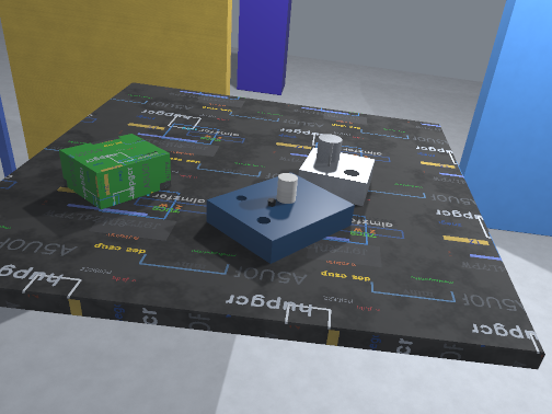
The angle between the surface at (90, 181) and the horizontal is 90 degrees.
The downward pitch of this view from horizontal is 28 degrees.
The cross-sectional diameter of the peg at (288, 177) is 0.030 metres.
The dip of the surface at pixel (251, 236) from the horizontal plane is 89 degrees.
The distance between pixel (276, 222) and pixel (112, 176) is 0.263 metres.
